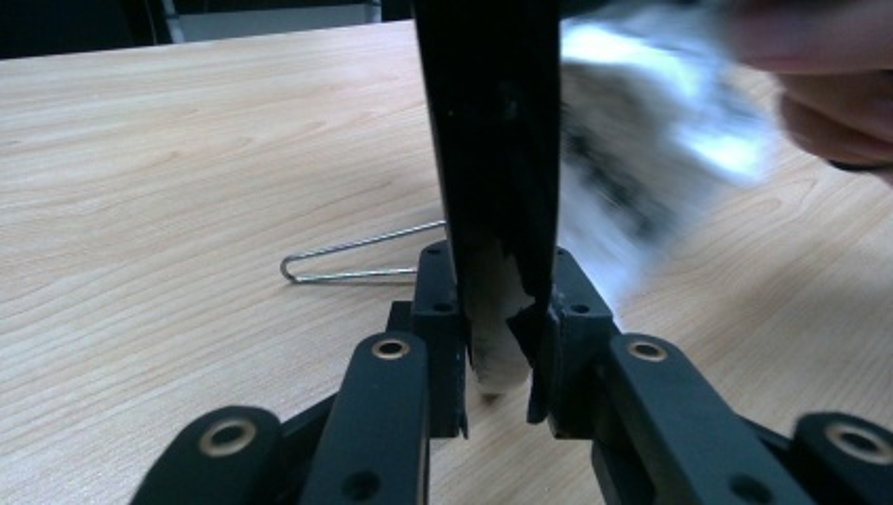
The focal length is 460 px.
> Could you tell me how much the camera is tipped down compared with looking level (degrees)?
39
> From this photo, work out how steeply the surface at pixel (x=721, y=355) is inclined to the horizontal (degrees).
0
